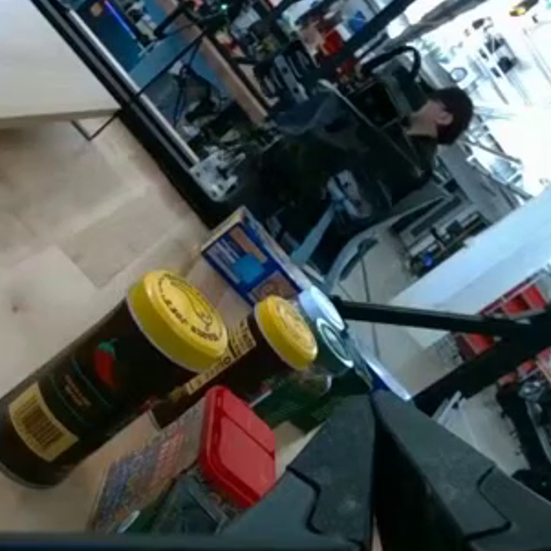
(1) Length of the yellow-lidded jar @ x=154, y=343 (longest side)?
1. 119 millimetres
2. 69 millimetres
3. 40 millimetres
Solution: 1. 119 millimetres
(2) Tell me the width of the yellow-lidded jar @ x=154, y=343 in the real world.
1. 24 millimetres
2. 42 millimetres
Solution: 2. 42 millimetres
